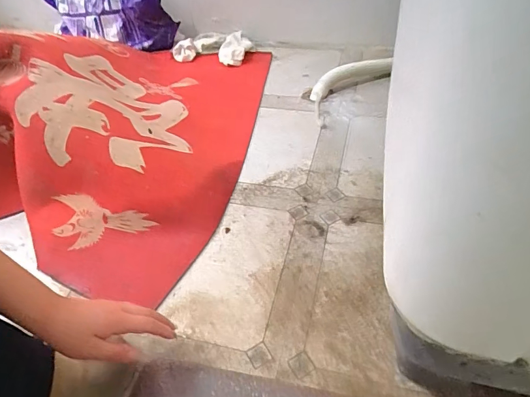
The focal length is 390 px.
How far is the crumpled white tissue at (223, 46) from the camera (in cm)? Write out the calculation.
Edges: (172, 49), (252, 48)
Actual size ≈ 22.1 cm
Apparent size = √((252 - 172)² + (49 - 48)²) = 80 px
Distance from the camera = focal length · actual size / apparent size = 390 · 22.1 / 80 = 107.7 cm
